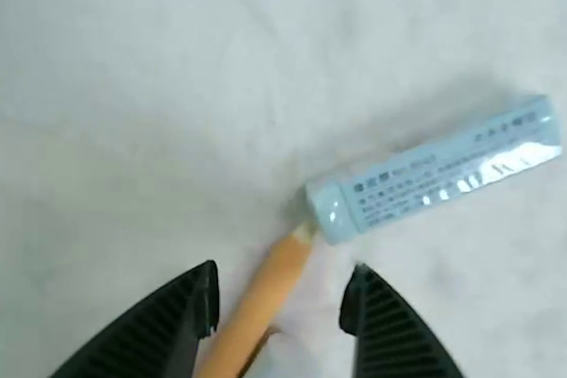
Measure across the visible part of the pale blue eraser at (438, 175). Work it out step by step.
True span ≈ 1.9 cm
Opposite edges: (426, 144), (448, 201)
Span in the image = √((448 − 426)² + (201 − 144)²) = 61 px
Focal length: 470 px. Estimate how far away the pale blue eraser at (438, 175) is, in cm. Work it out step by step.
Distance from the camera = focal length × true span ÷ span in the image = 470 × 1.9 ÷ 61 = 14.6 cm
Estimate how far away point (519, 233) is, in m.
0.15
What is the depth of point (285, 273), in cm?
15.3
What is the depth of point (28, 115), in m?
0.15
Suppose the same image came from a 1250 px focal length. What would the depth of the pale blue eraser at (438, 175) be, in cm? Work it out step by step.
Distance from the camera = focal length × true span ÷ span in the image = 1250 × 1.9 ÷ 61 = 38.9 cm
